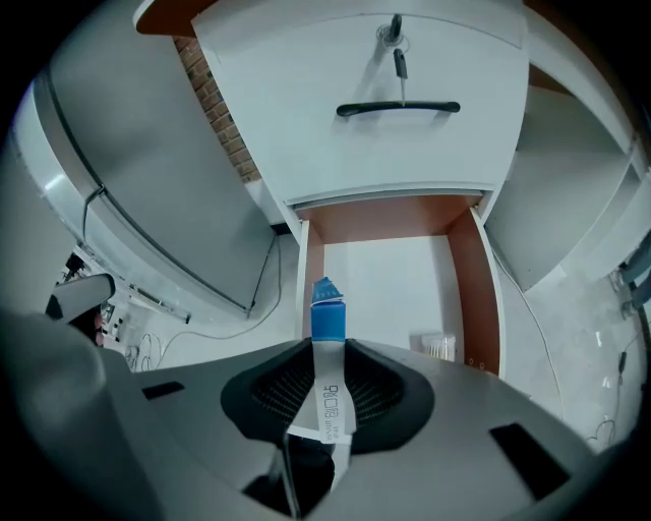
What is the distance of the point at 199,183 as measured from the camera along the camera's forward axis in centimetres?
42.9

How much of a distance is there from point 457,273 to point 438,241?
0.253 feet

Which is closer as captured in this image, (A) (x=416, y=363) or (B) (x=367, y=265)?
(A) (x=416, y=363)

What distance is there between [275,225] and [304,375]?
937 millimetres

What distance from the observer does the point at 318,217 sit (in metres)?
0.247

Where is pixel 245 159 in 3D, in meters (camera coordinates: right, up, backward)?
(-0.410, 0.527, -0.631)

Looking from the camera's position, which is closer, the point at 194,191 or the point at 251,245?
the point at 194,191

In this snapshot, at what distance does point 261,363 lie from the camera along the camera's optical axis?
66 millimetres

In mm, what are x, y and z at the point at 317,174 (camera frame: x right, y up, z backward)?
(-12, 110, -173)

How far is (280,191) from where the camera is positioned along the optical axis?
0.636 feet

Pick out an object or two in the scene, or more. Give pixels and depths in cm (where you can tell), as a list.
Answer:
- black handle (398, 107)
- open drawer (387, 268): 29.5 cm

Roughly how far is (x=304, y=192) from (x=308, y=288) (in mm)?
138

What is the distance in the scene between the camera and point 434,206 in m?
0.207

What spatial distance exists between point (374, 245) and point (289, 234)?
28.93 inches

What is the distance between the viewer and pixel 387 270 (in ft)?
0.964

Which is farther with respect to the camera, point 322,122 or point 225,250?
point 225,250

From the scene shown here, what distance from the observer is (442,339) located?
199 mm

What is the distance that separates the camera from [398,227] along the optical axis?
275 mm
